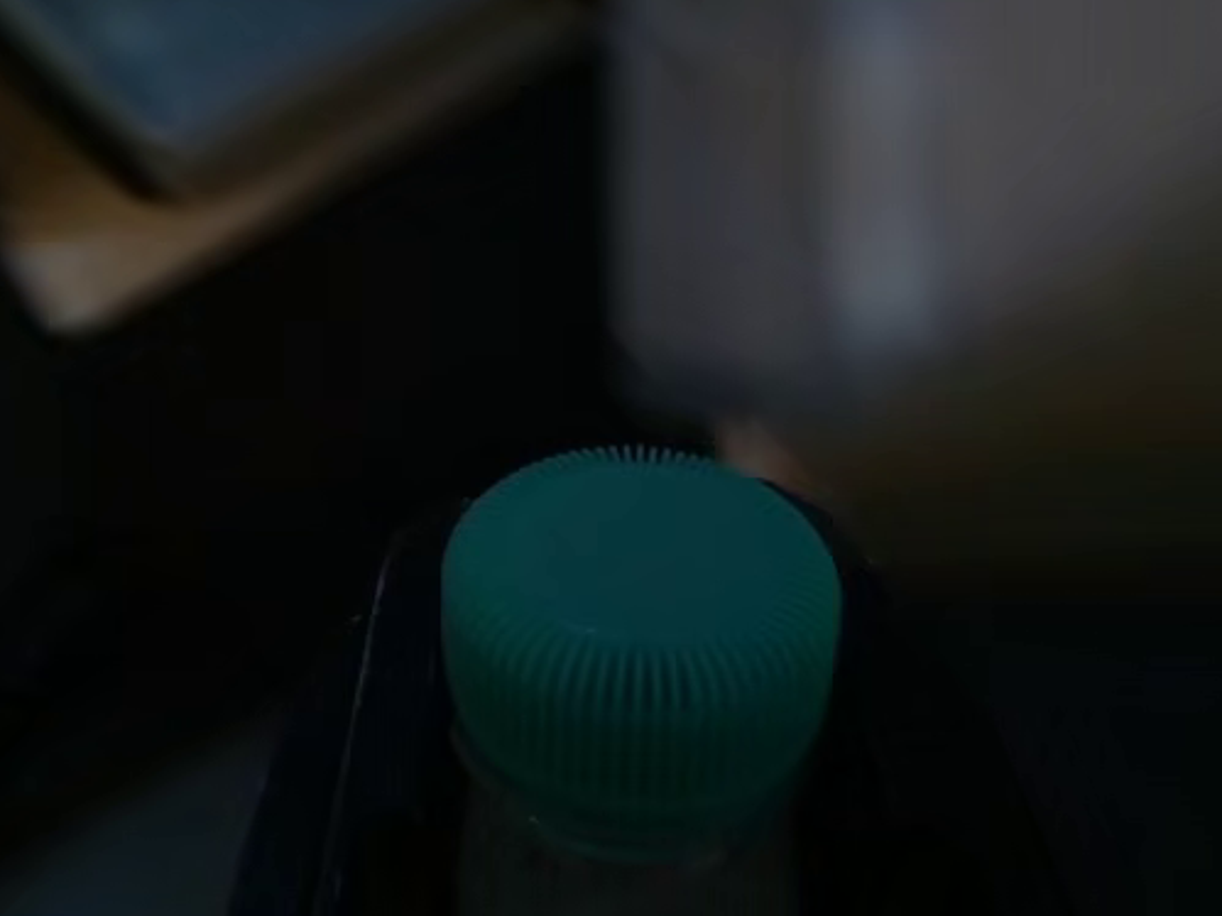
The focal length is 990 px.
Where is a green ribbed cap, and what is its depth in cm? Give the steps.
Position in the image: (642, 603)
Edge pixels: (642, 451), (642, 841)
Size in pixels = 841 - 451 = 390 px
Real size: about 2.7 cm
Depth = focal length * real size / size in pixels = 990 * 2.7 / 390 = 6.9 cm
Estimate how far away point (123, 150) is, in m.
0.659
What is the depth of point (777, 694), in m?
0.061
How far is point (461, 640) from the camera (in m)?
0.066
